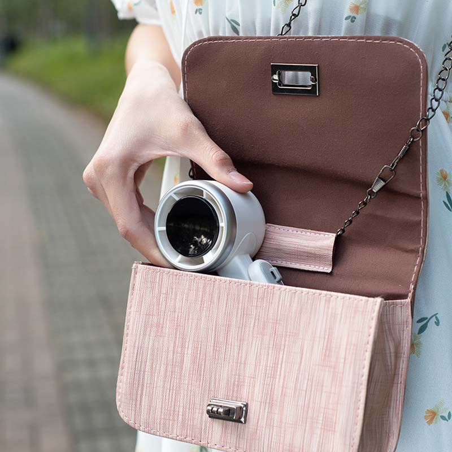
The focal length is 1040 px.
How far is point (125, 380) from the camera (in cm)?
70.8
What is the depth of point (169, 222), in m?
0.710
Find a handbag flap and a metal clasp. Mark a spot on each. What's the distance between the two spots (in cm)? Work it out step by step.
Handbag flap: pixel (324, 147), depth ≈ 69.6 cm
Metal clasp: pixel (295, 72), depth ≈ 69.2 cm
Offset in the image plane ≈ 5.4 cm
Depth offset = 69.6 − 69.2 = 0.4 cm
Straight-line distance = √(offset in the image plane² + depth offset²) = √(5.4² + 0.4²) = 5.4 cm
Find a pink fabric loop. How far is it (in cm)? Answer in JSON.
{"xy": [298, 248], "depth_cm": 70.8}
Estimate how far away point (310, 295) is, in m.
0.648
